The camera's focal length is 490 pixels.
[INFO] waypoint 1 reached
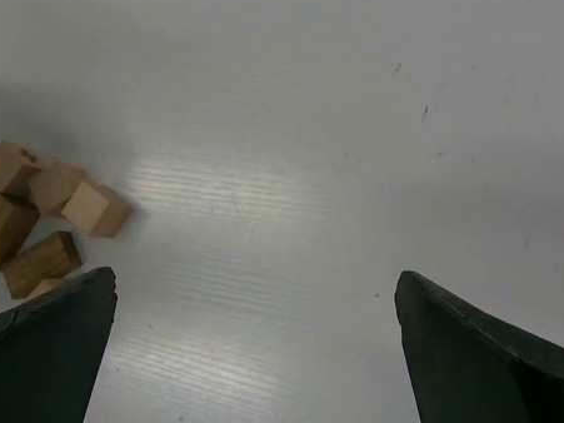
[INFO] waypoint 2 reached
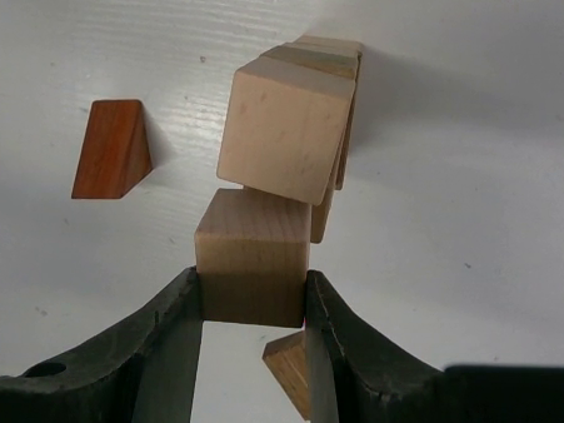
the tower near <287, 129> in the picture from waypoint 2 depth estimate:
12.4 cm
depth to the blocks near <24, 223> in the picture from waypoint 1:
38.0 cm
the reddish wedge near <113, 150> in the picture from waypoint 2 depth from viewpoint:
26.1 cm
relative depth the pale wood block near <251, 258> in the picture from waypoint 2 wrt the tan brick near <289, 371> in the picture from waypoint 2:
-18.6 cm
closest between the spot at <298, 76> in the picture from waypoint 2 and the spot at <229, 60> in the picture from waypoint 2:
the spot at <298, 76> in the picture from waypoint 2
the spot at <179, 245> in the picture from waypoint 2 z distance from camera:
30.6 cm
